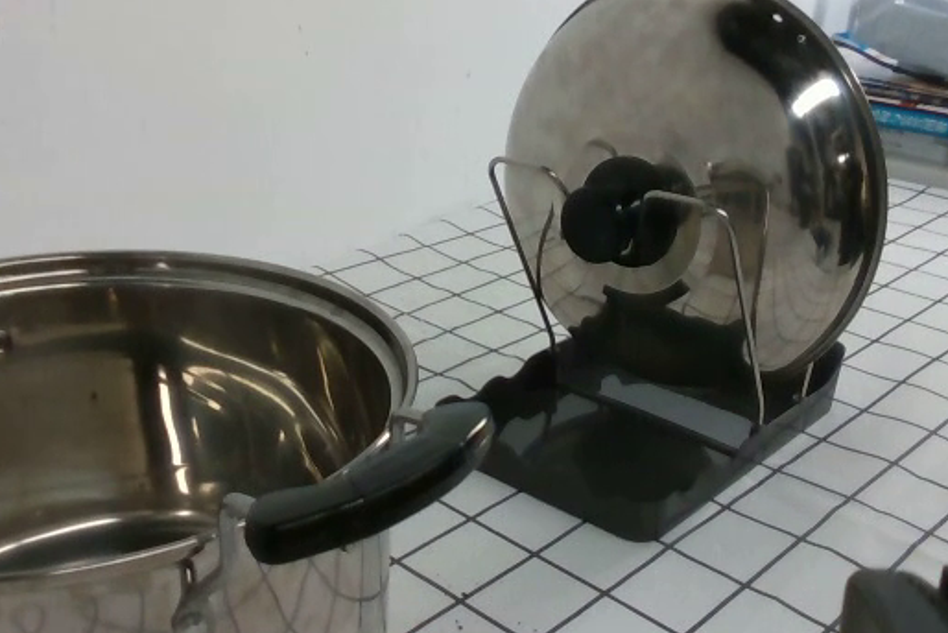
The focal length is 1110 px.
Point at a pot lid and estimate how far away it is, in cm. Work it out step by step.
Location: (687, 85)
Endpoints: (511, 121), (886, 203)
Size in pixels = √((886 − 511)² + (203 − 121)²) = 384 px
True size ≈ 19.4 cm
Distance from the camera = focal length × true size ÷ size in pixels = 1110 × 19.4 ÷ 384 = 56.1 cm
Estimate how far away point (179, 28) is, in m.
0.670
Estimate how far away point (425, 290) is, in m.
0.788
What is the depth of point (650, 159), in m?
0.532
